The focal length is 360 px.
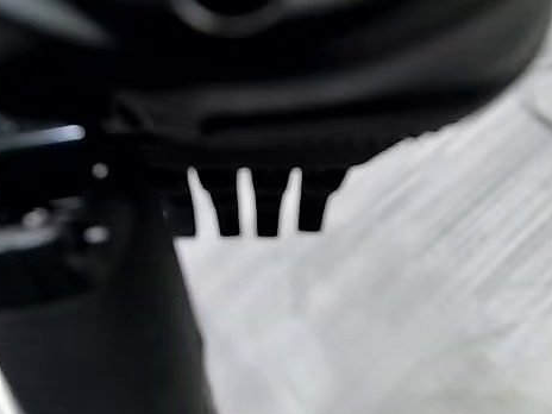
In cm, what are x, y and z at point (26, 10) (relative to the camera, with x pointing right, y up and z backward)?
(-2.5, 2.0, -3.8)

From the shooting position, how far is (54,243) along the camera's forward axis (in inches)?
1.79

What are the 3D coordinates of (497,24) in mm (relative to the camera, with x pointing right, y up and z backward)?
(28, 23, -49)

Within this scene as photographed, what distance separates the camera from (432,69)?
0.05 meters

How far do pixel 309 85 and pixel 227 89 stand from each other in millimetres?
10

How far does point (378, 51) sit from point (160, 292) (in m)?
0.05

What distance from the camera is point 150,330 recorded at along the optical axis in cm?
5.6

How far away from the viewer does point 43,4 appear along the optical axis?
3.8 cm

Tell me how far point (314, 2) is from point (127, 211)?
3.6 cm

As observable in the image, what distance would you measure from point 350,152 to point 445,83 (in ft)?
0.05

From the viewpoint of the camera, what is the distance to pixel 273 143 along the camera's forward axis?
0.181ft

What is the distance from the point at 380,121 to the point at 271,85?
0.02 meters

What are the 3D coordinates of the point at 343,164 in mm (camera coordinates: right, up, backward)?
(11, 7, -63)

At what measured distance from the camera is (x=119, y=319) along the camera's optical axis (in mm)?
52

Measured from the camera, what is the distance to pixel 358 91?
4.9cm

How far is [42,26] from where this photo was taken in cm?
3.8

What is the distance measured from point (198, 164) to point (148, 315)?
0.083 feet

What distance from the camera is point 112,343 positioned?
2.09 inches
